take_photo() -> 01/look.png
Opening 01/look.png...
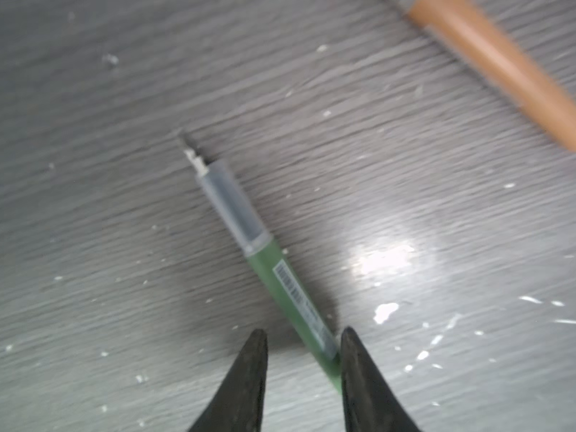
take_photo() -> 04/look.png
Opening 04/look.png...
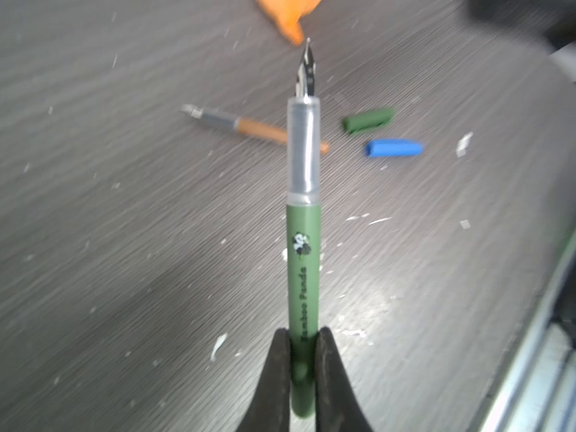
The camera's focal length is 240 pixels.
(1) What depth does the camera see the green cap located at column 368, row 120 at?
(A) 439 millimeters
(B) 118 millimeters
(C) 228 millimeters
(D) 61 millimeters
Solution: C
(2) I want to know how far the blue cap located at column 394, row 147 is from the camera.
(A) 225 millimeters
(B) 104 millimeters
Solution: A
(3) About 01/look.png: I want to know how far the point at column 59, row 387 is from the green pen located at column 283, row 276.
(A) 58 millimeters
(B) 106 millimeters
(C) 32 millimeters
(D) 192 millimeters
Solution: B
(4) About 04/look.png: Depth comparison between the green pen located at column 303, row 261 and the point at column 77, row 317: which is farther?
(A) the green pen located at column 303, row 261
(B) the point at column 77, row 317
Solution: B
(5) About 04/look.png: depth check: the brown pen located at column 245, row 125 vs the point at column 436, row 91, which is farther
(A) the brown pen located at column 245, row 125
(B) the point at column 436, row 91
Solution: B
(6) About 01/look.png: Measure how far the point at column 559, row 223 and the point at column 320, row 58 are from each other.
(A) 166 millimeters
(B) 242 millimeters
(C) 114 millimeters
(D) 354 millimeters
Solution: C
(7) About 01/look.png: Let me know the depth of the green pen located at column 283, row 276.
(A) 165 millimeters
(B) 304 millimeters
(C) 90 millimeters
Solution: C
